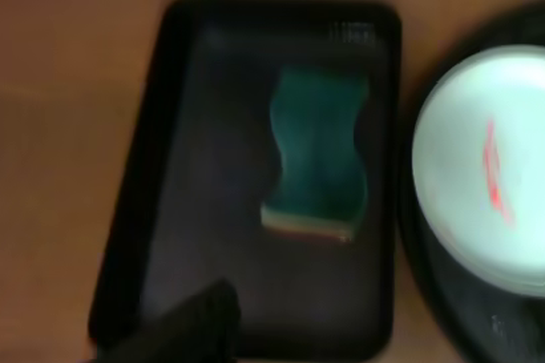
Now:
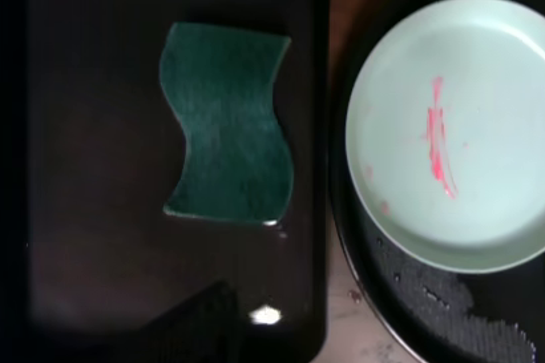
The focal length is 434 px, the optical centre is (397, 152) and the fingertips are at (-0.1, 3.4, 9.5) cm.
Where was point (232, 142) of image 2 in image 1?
[319, 160]
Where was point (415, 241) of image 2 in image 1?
[478, 261]
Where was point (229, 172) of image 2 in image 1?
[315, 183]
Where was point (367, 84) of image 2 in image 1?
[430, 122]
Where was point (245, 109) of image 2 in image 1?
[331, 135]
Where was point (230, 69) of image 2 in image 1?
[322, 105]
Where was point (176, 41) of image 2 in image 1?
[284, 87]
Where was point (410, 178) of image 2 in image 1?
[471, 206]
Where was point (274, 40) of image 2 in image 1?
[357, 83]
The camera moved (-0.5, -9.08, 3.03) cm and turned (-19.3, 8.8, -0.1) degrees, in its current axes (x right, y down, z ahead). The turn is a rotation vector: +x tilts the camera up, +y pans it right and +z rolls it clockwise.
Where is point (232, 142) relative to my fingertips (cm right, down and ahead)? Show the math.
Match in image 1: (319, 160)
Lens distortion: small
Corrected for the turn = (319, 160) rotated by (19.3, -8.8, 0.1) degrees = (241, 5)
Parallax in y = 5 - 142 = -137 px
Pixels from centre = 5 - 152 = -147 px
Depth = (focal length * move down - pixels from centre * move ahead) / parallax = (434 * (-9.08) - (-147) * 3.03) / (-137) = (-3940.72 - (-445.41)) / (-137) = -3495.31 / (-137) = 25.5 cm
Right of the camera = (x - centre x) * depth / focal length = (232 - 397) * 25.5 / 434 = -9.7 cm
Down from the camera = (y - centre y) * depth / focal length = (142 - 152) * 25.5 / 434 = -0.6 cm
Offset = (right, down, depth) - fingertips = (-9.7, -0.6, 25.5) - (-0.1, 3.4, 9.5) = (-9.6, -4.0, 16.0) cm
Would closing now pinch that exact spot? no
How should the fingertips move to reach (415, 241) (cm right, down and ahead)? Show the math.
Match in image 1: (478, 261)
Lens distortion: small
Corrected for the turn = (478, 261) rotated by (19.3, -8.8, 0.1) degrees = (409, 112)
Parallax in y = 112 - 241 = -129 px
Pixels from centre = 112 - 152 = -40 px
Depth = (focal length * move down - pixels from centre * move ahead) / parallax = (434 * (-9.08) - (-40) * 3.03) / (-129) = (-3940.72 - (-121.2)) / (-129) = -3819.52 / (-129) = 29.6 cm
Right of the camera = (x - centre x) * depth / focal length = (415 - 397) * 29.6 / 434 = 1.2 cm
Down from the camera = (y - centre y) * depth / focal length = (241 - 152) * 29.6 / 434 = 6.1 cm
Offset = (right, down, depth) - fingertips = (1.2, 6.1, 29.6) - (-0.1, 3.4, 9.5) = (1.3, 2.7, 20.1) cm
Would closing now pinch that exact spot? no
